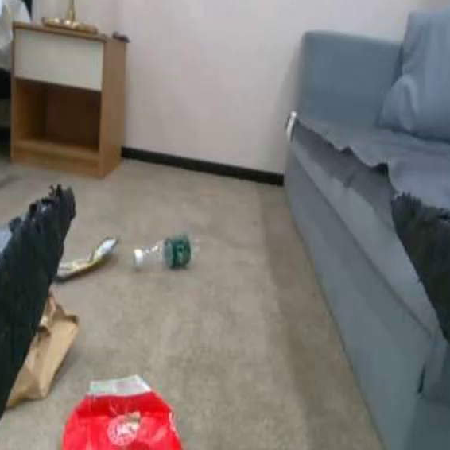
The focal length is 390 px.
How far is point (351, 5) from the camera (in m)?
1.817
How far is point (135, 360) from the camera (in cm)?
71.3
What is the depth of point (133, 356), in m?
0.720
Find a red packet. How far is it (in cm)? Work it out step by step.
Pixel: (122, 417)
Opposite edges: (68, 418), (172, 414)
Apparent span = √((172 − 68)² + (418 − 414)²) = 104 px
Real span ≈ 14.2 cm
Depth = focal length × real span ÷ apparent span = 390 × 14.2 ÷ 104 = 53.2 cm
